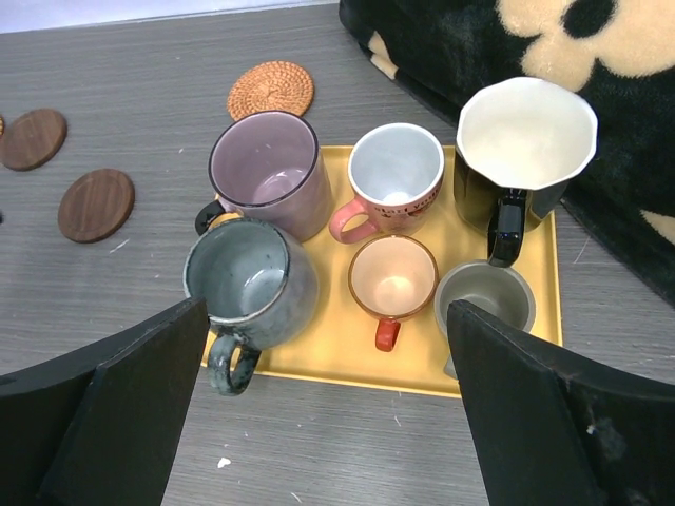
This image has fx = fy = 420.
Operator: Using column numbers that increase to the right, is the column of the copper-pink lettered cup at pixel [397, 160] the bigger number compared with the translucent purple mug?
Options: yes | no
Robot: yes
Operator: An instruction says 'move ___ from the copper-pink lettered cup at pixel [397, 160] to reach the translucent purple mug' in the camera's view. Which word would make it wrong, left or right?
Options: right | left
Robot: right
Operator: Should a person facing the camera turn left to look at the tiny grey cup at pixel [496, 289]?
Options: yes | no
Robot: yes
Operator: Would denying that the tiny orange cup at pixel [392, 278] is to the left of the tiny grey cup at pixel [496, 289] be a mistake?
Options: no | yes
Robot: yes
